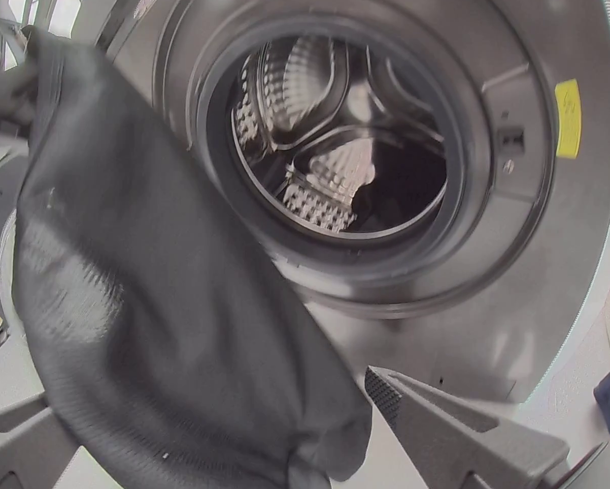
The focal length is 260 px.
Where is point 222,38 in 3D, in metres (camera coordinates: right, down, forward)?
(-0.071, -0.209, 0.212)

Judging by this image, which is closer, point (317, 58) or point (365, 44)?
point (365, 44)

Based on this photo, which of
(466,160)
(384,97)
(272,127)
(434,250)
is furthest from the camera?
(272,127)

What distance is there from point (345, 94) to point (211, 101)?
28.9 centimetres

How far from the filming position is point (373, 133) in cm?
50.7

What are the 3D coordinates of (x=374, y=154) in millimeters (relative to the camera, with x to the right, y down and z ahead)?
(150, -183, 540)

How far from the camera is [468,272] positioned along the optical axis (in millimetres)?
279

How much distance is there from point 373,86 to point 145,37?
377mm

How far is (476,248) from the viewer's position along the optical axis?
0.26m

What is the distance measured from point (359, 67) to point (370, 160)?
0.19 m

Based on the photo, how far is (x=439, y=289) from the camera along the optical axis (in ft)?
1.02

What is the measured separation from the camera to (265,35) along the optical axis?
0.19m

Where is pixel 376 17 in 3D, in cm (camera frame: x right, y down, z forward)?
(6.4, -16.7, 16.2)

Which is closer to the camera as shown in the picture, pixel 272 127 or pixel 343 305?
pixel 343 305

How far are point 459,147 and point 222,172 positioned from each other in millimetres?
292

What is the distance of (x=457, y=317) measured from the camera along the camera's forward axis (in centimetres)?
31.8

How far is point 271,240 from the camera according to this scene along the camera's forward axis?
400mm

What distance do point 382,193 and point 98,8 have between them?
536 mm

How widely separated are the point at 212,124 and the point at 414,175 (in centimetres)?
40.3

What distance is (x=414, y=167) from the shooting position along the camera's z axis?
52.1cm

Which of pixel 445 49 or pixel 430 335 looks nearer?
pixel 445 49

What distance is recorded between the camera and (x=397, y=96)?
43.5 centimetres

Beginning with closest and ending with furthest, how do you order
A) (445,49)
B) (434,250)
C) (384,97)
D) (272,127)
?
(445,49), (434,250), (384,97), (272,127)
